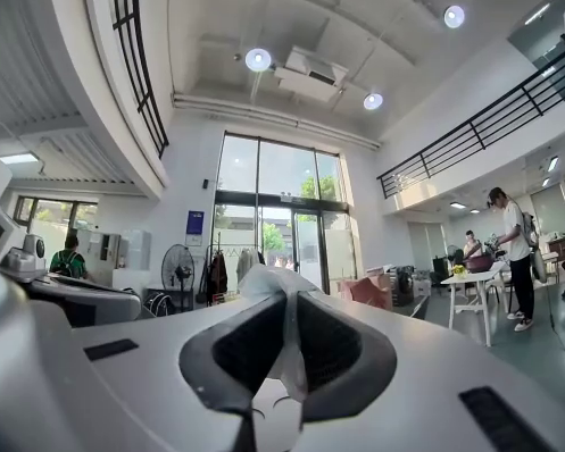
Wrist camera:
<question>Tell me which of the surface at (310,144) and the surface at (244,113) sits nearer to the lens.</question>
<answer>surface at (244,113)</answer>
<question>Which one's further back, the surface at (309,198) or the surface at (327,74)?</question>
<answer>surface at (309,198)</answer>
<question>Give me the direct distance from the surface at (244,113) to the surface at (155,257). (Unit: feet) Just the number.</question>
<answer>12.1</answer>
<question>At what distance from the camera does the surface at (274,209) appear? (Unit: feet) Just the number.</question>
<answer>13.0</answer>
<question>How far does the surface at (215,261) lie from the point of view of this shot? (Unit: feet) Just the number.</question>
<answer>9.2</answer>
<question>Can you tell how far the surface at (155,257) is from the camera? (Unit: feet) Just the number.</question>
<answer>9.0</answer>
